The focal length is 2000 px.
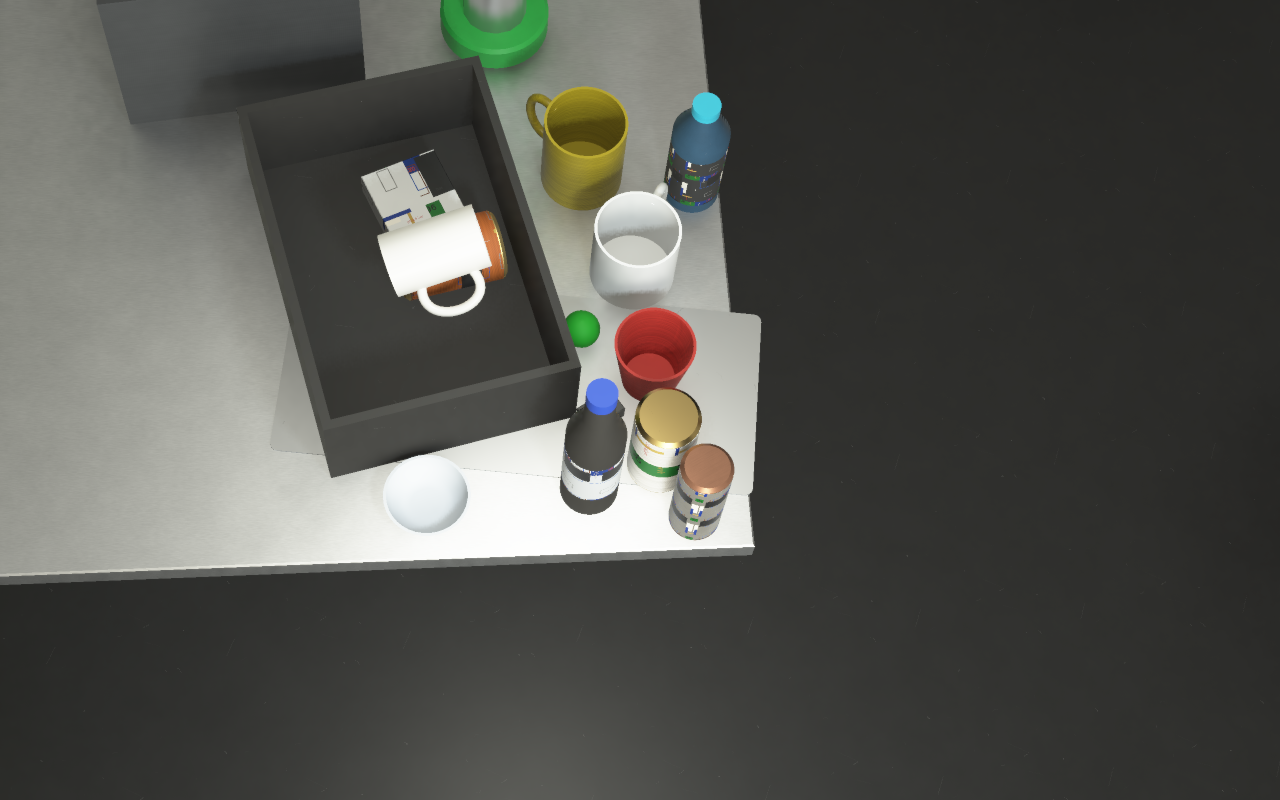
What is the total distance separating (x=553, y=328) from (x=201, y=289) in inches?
15.34

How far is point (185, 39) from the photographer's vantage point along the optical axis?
6.796 feet

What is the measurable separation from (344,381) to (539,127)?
14.22 inches

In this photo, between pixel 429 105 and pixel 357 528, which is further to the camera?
pixel 429 105

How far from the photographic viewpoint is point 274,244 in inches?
78.92

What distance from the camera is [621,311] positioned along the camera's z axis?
2139 mm

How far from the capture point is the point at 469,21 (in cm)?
223.7

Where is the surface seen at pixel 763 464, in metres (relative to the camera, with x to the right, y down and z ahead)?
(0.172, 0.090, 2.775)

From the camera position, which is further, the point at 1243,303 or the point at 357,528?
the point at 1243,303

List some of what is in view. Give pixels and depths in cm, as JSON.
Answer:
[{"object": "cup", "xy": [653, 350], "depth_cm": 211.1}, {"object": "box", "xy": [410, 191], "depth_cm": 214.2}]

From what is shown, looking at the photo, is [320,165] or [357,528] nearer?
[357,528]

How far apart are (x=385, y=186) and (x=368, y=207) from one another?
3.7 cm

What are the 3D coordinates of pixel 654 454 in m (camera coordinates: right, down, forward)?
(0.014, 0.054, 1.965)

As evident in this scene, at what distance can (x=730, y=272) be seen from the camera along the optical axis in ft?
9.51

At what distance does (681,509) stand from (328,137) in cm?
57.2

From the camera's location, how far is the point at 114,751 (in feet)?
8.33

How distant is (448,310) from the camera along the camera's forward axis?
2.03 metres

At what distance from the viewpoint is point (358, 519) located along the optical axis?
6.620 ft
